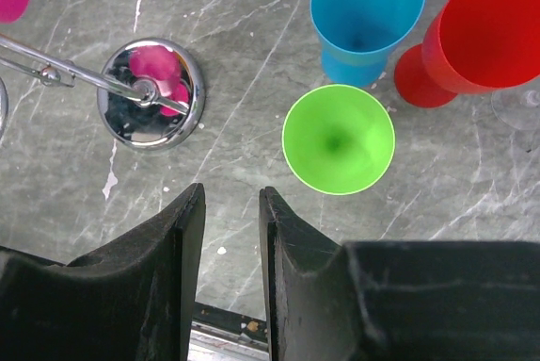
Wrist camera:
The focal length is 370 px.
In a left-right flipped copy of this picture, which side would the blue cup at <367, 2> be on relative to the red cup at <478, 49>, right or left? Right.
Which direction, right or left, is a sideways-moving arm going if it passes over the blue cup at <367, 2> before the red cup at <478, 49>? Right.
